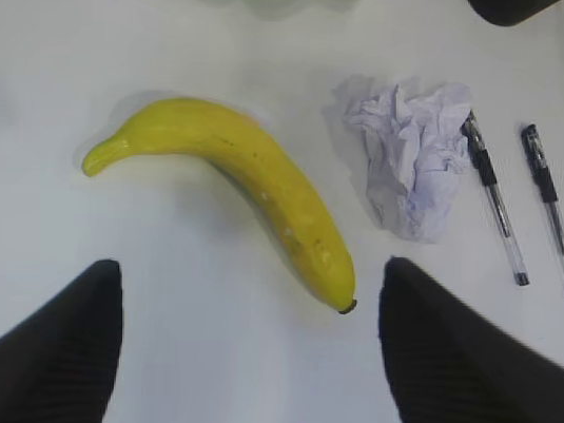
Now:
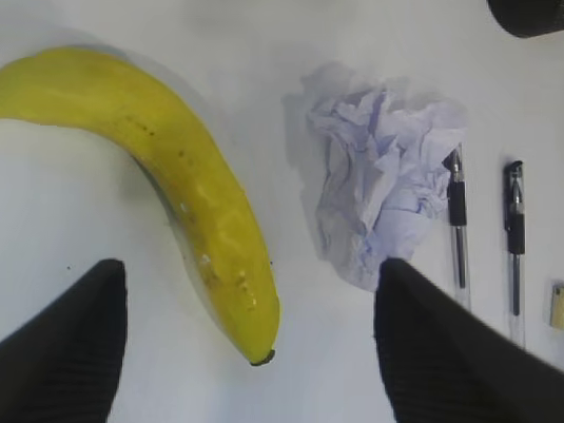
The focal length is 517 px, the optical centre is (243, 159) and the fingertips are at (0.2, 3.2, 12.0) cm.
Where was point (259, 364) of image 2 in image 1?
[346, 312]
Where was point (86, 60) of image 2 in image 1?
[179, 104]
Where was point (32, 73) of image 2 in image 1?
[147, 120]
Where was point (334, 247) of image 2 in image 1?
[387, 214]
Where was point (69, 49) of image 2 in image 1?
[166, 100]
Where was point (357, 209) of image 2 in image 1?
[395, 174]
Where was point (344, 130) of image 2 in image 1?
[372, 121]
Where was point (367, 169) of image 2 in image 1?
[395, 143]
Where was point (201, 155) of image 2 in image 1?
[268, 153]
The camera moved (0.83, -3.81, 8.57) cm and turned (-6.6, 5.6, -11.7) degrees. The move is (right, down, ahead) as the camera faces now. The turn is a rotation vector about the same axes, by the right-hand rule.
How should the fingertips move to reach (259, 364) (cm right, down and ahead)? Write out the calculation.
Same point in image 1: (346, 312)
Lens distortion: small
With the camera's turn undone = (346, 312) rotated by (6.6, -5.6, 11.7) degrees = (267, 260)
Parallax in y = 260 - 364 = -104 px
Pixels from centre = 260 - 159 = 101 px
Depth = (focal length · move down - pixels from centre · move ahead) / parallax = (517 · (-3.81) - 101 · 8.57) / (-104) = (-1969.77 - 865.57) / (-104) = -2835.34 / (-104) = 27.3 cm
Right of the camera = (x - centre x) · depth / focal length = (259 - 243) · 27.3 / 517 = 0.8 cm
Down from the camera = (y - centre y) · depth / focal length = (364 - 159) · 27.3 / 517 = 10.8 cm
From the fingertips = (right, down, depth) - fingertips = (0.8, 10.8, 27.3) - (0.2, 3.2, 12.0) = (0.6, 7.6, 15.3) cm
Between the fingers? no
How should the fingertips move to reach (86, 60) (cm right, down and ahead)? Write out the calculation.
Same point in image 1: (179, 104)
Lens distortion: small
With the camera's turn undone = (179, 104) rotated by (6.6, -5.6, 11.7) degrees = (145, 24)
Parallax in x = 145 - 86 = 59 px
Pixels from centre = 145 - 243 = -98 px
Depth = (focal length · move right - pixels from centre · move ahead) / parallax = (517 · 0.83 - (-98) · 8.57) / 59 = (429.11 - (-839.86)) / 59 = 1268.97 / 59 = 21.5 cm
Right of the camera = (x - centre x) · depth / focal length = (86 - 243) · 21.5 / 517 = -6.5 cm
Down from the camera = (y - centre y) · depth / focal length = (60 - 159) · 21.5 / 517 = -4.1 cm
From the fingertips = (right, down, depth) - fingertips = (-6.5, -4.1, 21.5) - (0.2, 3.2, 12.0) = (-6.7, -7.3, 9.5) cm
Between the fingers? no
